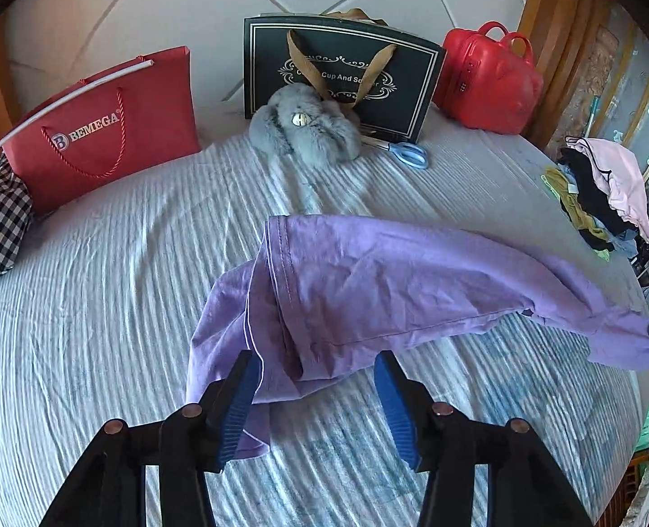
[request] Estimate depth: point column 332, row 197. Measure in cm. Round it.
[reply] About 31 cm.
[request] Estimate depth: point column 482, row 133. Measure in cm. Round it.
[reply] About 55 cm.
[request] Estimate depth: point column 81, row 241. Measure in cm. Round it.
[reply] About 23 cm.
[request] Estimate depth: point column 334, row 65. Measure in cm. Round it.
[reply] About 32 cm.
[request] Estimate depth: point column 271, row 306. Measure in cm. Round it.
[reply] About 18 cm.
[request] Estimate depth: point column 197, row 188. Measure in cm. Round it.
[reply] About 29 cm.
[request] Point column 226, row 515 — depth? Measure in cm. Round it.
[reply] About 12 cm.
